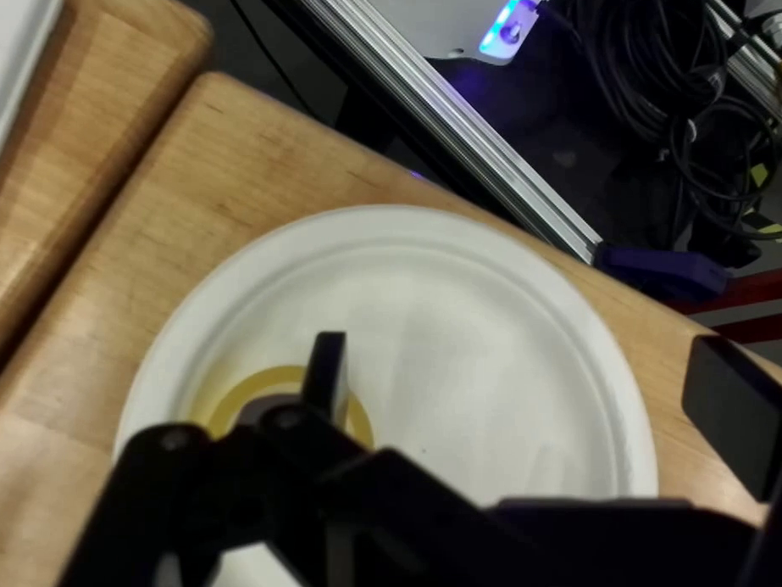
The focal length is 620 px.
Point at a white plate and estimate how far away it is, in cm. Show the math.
Pixel: (494, 388)
Edges: (171, 316), (634, 382)
Size in the image = √((634 - 171)² + (382 - 316)²) = 468 px
Real size ≈ 14.1 cm
Depth = focal length · real size / size in the image = 620 · 14.1 / 468 = 18.7 cm
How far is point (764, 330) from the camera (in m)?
1.093
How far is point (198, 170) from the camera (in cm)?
20.2
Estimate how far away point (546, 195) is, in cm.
45.1
